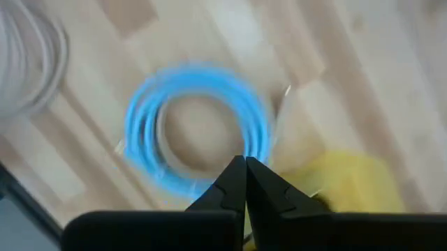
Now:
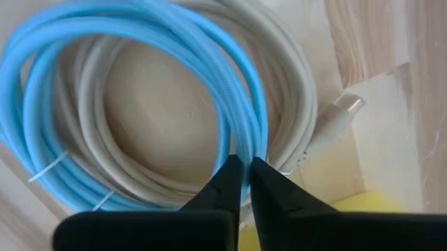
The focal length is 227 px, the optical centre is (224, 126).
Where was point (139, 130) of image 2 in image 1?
[187, 128]
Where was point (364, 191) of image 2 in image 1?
[327, 148]
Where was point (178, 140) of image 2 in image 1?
[209, 130]
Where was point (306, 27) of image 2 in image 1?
[266, 60]
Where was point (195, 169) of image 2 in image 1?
[221, 147]
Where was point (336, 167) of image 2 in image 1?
[304, 135]
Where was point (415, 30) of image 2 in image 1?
[323, 53]
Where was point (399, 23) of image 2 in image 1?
[313, 51]
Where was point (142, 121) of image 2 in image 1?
[189, 122]
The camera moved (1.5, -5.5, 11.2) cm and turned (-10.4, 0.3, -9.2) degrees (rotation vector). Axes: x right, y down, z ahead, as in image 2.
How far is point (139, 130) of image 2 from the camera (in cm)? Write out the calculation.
In image 1: (187, 128)
Lens distortion: small
With the camera's turn undone = (187, 128) rotated by (10.4, -0.3, 9.2) degrees = (189, 80)
Parallax in x = 189 − 139 = 50 px
Pixels from centre = 189 − 224 = -35 px
Depth = (focal length × move right − pixels from centre × move ahead) / parallax = (227 × 1.5 − (-35) × 11.2) / 50 = (340.5 − (-392)) / 50 = 732.5 / 50 = 14.7 cm
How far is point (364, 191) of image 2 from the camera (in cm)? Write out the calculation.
In image 1: (327, 148)
Lens distortion: small
With the camera's turn undone = (327, 148) rotated by (10.4, -0.3, 9.2) degrees = (323, 123)
Parallax in y = 123 − 191 = -68 px
Pixels from centre = 123 − 126 = -3 px
Depth = (focal length × move down − pixels from centre × move ahead) / parallax = (227 × (-5.5) − (-3) × 11.2) / (-68) = (-1248.5 − (-33.6)) / (-68) = -1214.9 / (-68) = 17.9 cm
